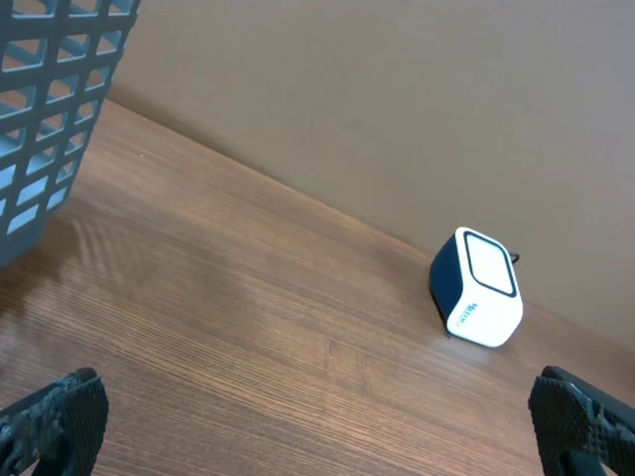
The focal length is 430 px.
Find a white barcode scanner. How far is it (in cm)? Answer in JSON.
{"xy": [474, 288], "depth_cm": 48.0}
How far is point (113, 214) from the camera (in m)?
0.389
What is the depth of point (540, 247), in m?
0.647
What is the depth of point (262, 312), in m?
0.376
